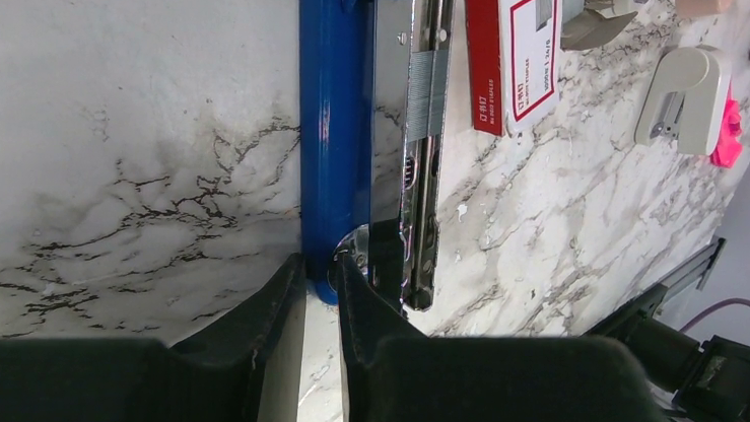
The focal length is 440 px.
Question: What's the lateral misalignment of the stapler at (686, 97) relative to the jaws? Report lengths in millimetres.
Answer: Right: 222 millimeters

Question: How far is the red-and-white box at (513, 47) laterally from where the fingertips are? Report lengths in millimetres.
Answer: Right: 67 millimeters

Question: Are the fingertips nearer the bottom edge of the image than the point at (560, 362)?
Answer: No

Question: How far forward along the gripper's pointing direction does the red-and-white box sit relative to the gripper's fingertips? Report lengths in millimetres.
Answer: 58 millimeters

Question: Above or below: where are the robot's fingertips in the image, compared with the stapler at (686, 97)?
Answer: Below

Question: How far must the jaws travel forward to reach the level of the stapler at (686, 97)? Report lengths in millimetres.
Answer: 142 millimeters

